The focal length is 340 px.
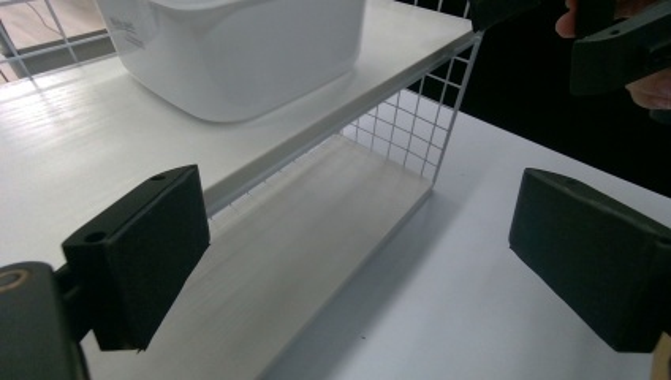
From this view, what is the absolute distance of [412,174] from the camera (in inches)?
16.88

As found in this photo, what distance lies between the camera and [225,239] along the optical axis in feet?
1.129

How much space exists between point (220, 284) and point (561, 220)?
0.961 feet

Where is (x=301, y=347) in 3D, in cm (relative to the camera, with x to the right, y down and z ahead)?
(-2.9, 13.2, 28.7)

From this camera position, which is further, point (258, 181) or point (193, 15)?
point (258, 181)

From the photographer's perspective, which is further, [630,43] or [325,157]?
[325,157]

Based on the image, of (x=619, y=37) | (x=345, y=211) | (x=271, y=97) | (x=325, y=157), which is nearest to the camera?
(x=619, y=37)

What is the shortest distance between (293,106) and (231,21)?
0.177 ft

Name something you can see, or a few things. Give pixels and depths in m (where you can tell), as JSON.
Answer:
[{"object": "white plastic tub", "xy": [239, 48], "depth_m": 0.140}, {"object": "white wire shelf rack", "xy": [412, 129]}]

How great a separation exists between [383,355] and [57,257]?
0.251 meters

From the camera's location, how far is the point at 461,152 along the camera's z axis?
49.0 cm

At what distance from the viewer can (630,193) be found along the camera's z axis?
0.436 metres

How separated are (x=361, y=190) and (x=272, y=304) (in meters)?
0.168

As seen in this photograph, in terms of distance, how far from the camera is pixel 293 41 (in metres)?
0.157

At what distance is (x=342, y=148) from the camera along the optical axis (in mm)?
465

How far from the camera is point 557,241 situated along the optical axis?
0.230 ft

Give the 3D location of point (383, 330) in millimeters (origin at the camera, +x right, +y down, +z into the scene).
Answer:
(42, 123, 301)

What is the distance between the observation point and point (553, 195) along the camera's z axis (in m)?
0.072
